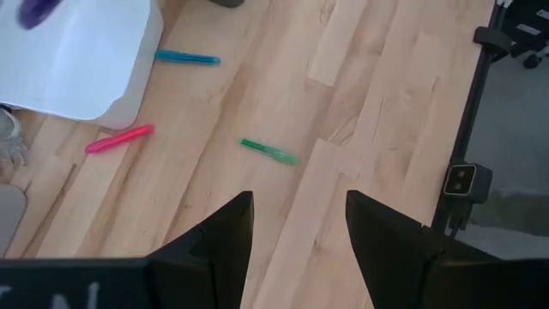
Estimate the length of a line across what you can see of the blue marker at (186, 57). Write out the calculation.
Real size ≈ 9.0 cm
Opposite edges: (155, 54), (220, 62)
Apparent size = sqrt((220 - 155)^2 + (62 - 54)^2) = 65 px
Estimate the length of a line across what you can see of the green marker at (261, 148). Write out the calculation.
Real size ≈ 8.7 cm
Opposite edges: (238, 140), (298, 162)
Apparent size = sqrt((298 - 238)^2 + (162 - 140)^2) = 64 px
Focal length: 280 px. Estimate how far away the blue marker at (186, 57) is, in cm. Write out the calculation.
Depth = focal length * real size / apparent size = 280 * 9.0 / 65 = 38.8 cm
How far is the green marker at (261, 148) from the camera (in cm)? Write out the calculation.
Depth = focal length * real size / apparent size = 280 * 8.7 / 64 = 38.1 cm
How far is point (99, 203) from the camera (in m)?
0.355
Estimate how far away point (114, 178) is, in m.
0.361
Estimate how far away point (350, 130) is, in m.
0.401
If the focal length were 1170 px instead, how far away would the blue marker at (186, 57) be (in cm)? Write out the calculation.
Depth = focal length * real size / apparent size = 1170 * 9.0 / 65 = 162.0 cm
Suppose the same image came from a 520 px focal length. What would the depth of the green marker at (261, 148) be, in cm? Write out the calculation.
Depth = focal length * real size / apparent size = 520 * 8.7 / 64 = 70.7 cm
